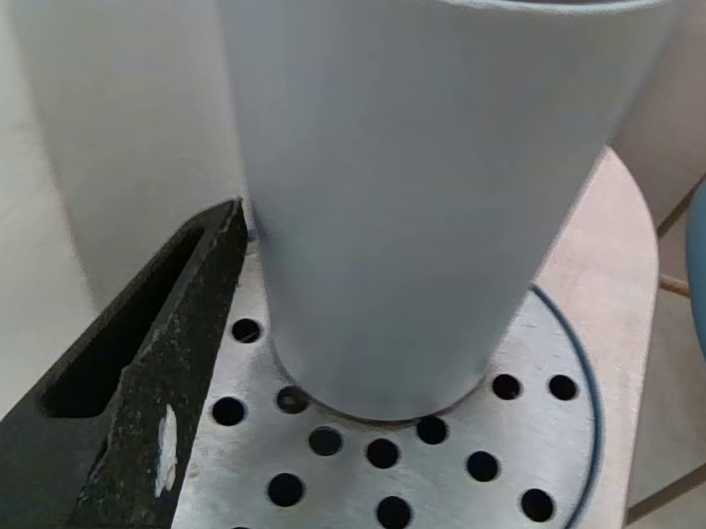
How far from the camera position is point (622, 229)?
0.288 meters

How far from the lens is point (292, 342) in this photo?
0.144 m

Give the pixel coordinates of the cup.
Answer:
(411, 183)

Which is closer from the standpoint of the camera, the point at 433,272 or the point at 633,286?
the point at 433,272

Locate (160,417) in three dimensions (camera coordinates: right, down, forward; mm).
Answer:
(-25, 20, 90)

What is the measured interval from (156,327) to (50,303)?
0.065 m

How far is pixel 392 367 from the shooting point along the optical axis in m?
0.133

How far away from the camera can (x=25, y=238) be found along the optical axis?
131 mm

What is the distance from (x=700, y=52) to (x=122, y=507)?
1154 mm

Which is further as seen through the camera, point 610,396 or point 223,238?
point 610,396

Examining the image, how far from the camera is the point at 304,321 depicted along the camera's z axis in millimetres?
130

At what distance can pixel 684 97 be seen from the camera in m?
1.053

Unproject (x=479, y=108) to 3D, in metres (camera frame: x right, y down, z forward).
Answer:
(0.015, -0.019, 0.076)

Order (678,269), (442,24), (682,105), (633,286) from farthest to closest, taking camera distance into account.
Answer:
(678,269)
(682,105)
(633,286)
(442,24)

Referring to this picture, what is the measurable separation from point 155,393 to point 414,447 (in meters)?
0.081

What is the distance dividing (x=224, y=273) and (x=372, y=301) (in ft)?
0.087

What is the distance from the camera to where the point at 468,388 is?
0.525 feet

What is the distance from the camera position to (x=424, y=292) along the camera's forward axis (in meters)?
0.109
